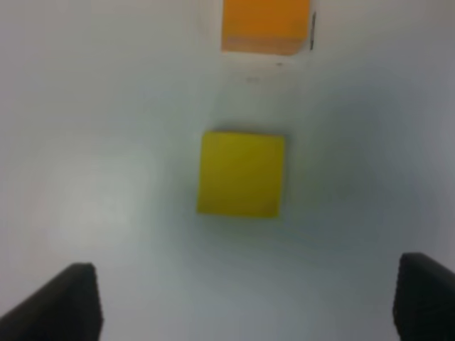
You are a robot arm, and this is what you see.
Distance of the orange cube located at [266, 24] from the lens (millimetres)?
194 millimetres

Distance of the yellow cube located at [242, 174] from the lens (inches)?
8 inches

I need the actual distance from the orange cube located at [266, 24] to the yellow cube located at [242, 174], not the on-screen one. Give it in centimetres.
7 centimetres

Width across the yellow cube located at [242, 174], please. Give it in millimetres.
40 millimetres

